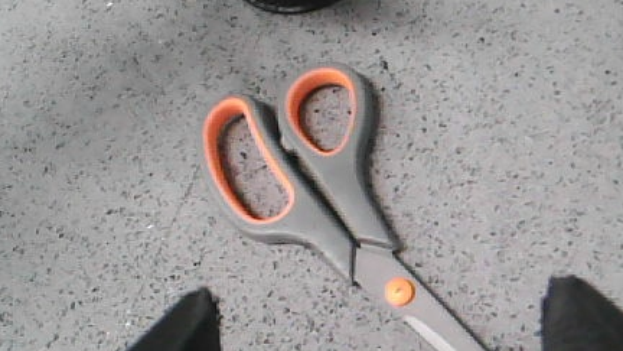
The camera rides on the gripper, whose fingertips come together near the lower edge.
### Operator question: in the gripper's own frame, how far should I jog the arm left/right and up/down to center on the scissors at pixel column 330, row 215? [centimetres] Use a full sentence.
To center the scissors at pixel column 330, row 215 on the tool axis, the gripper moves 2.0 centimetres to the left and 5.0 centimetres down.

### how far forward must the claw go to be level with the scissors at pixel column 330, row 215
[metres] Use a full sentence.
Counting only the direction the gripper points, the scissors at pixel column 330, row 215 is ahead of the jaw tips by 0.145 metres.

